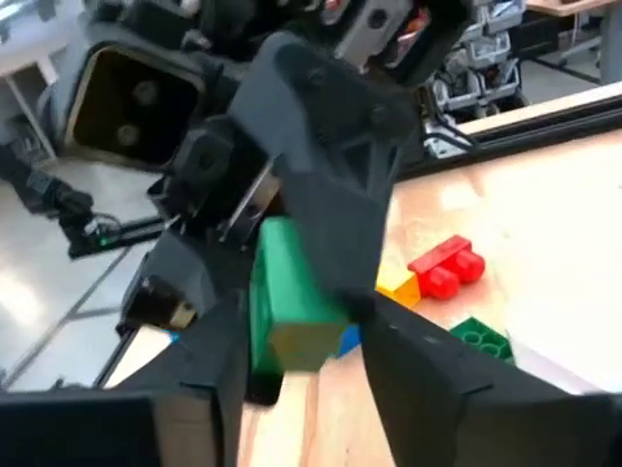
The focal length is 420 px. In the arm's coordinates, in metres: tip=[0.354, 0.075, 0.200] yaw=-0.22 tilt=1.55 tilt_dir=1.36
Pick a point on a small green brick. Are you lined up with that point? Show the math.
Small green brick: pixel (298, 319)
Spot straight below the gripper: below the picture
Offset right in the picture ≈ -0.001 m
Offset up in the picture ≈ -0.016 m, after correcting for the viewing angle (in raw pixels, the point is above the landing spot)
Picture right, in the arm's axes = (cos(yaw), sin(yaw)) = (cos(-0.22), sin(-0.22)) = (0.976, -0.218)
Picture up, in the arm's axes = (-sin(yaw), cos(yaw)) = (0.218, 0.976)
Move = offset right * picture right + offset up * picture up = -0.001 * (0.976, -0.218) + (-0.016) * (0.218, 0.976) = (-0.004, -0.015) m
Target = tip + move = (0.354, 0.075) + (-0.004, -0.015) = (0.350, 0.060) m
Length of the move = sqrt((-0.004)^2 + (-0.015)^2) = 0.016 m
Lined up (within 0.02 m)? 0.016 < 0.02, so yes
